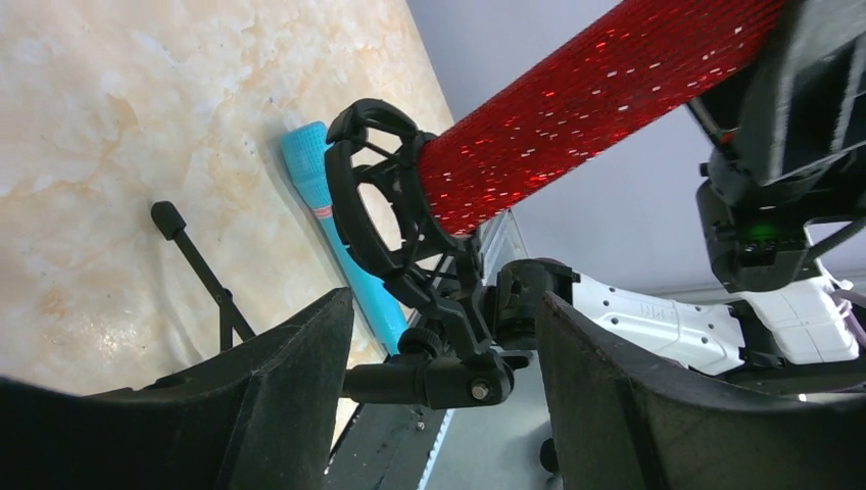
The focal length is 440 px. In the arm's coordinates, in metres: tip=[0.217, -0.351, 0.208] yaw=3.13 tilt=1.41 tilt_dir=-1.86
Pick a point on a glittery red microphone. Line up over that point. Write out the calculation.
Glittery red microphone: pixel (663, 48)
Spot straight below the gripper: (144, 348)
Gap right in the image ≈ -0.010 m (as if seen from straight overhead; perspective puts the point's pixel right of the landing spot)
Gap up in the image ≈ 0.061 m
Image right, in the arm's axes = (cos(yaw), sin(yaw)) = (cos(3.13), sin(3.13)) = (-1.000, 0.012)
Image up, in the arm's axes = (-sin(yaw), cos(yaw)) = (-0.012, -1.000)
Move = gap right × image right + gap up × image up = -0.010 × (-1.000, 0.012) + 0.061 × (-0.012, -1.000) = (0.009, -0.061) m
New position = tip + move = (0.217, -0.351) + (0.009, -0.061) = (0.226, -0.412) m
Distance to move = √(0.009² + (-0.061)²) = 0.062 m
Lined up before the move (within 0.02 m)? 0.062 ≥ 0.02, so no
